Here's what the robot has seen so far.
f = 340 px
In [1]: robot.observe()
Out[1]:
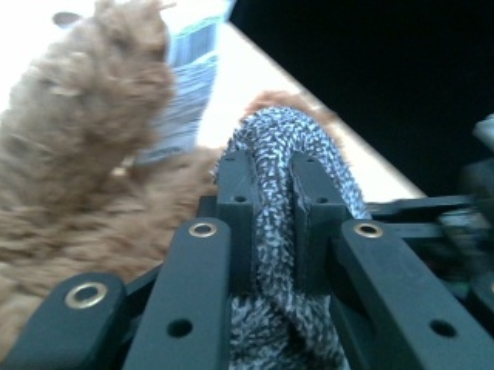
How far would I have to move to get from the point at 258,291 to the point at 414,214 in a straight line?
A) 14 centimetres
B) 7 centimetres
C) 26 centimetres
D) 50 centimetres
A)
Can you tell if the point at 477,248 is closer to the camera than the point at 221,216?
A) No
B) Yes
A)
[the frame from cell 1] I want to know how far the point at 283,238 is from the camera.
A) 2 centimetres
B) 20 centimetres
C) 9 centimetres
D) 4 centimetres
C)
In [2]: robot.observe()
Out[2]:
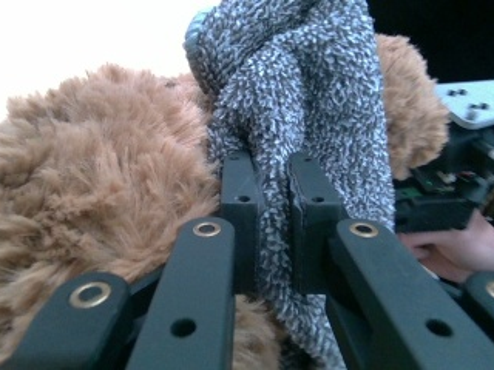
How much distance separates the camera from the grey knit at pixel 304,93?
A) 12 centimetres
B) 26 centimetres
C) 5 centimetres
A)
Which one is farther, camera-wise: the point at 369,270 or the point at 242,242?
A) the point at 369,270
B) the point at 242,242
B)
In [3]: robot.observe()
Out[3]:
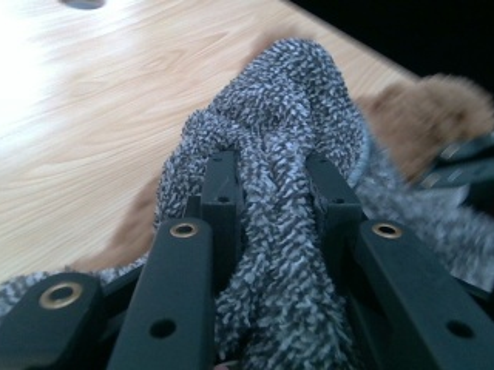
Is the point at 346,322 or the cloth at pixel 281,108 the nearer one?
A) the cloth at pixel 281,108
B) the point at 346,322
B)
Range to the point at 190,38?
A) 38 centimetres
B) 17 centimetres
A)
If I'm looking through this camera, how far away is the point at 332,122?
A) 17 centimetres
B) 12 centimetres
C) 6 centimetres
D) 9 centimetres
B)
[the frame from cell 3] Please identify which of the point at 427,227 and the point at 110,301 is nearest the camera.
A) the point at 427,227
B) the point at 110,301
B)
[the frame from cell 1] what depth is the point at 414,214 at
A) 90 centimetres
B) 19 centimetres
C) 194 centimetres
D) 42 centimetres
B)
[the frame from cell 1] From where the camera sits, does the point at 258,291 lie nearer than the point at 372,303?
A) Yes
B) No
B)
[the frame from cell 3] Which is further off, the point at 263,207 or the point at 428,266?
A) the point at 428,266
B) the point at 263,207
B)
